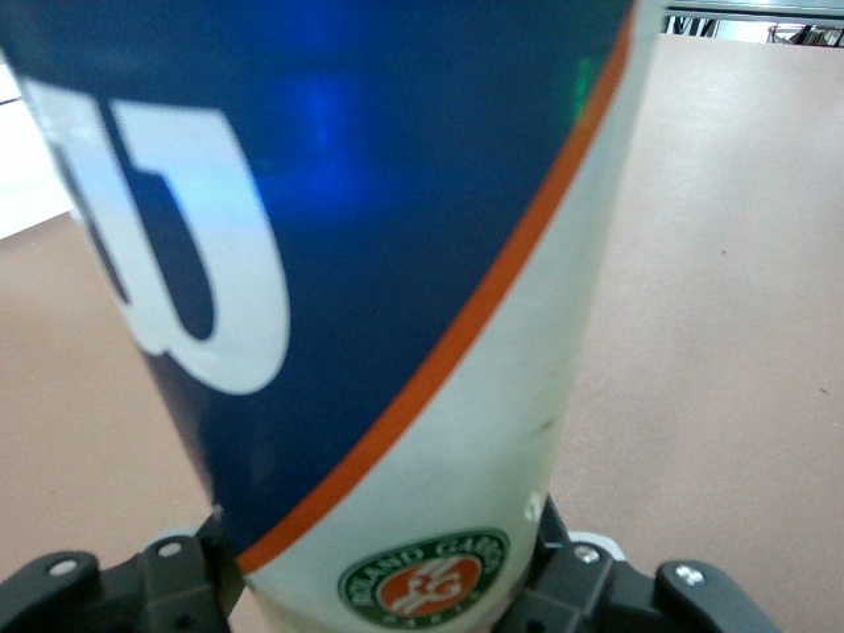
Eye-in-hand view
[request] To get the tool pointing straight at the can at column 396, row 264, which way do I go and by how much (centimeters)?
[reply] right by 0.8, then up by 7.8
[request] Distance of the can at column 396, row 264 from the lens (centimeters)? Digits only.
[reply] 5.0
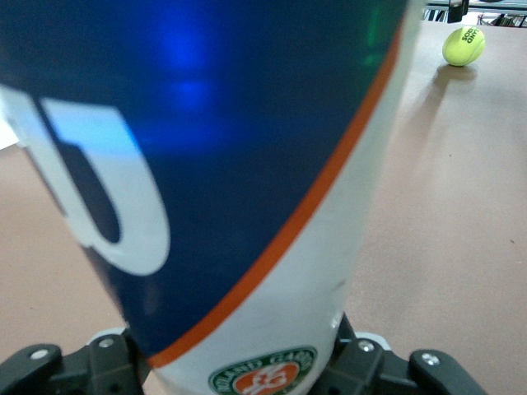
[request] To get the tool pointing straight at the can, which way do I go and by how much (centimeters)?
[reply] right by 0.8, then up by 7.8
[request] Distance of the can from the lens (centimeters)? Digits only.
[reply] 4.7
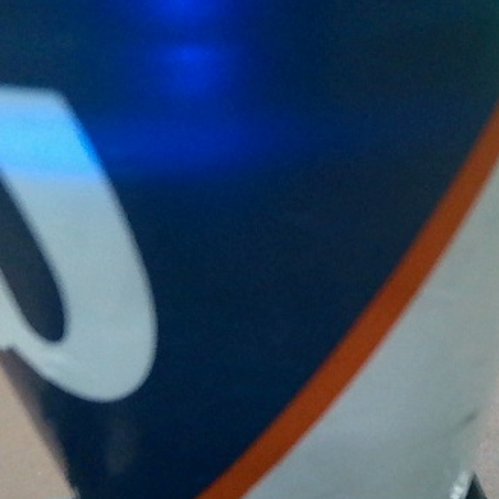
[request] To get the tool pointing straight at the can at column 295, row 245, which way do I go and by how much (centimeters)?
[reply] right by 0.8, then up by 7.4
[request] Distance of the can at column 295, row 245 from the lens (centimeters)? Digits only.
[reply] 4.7
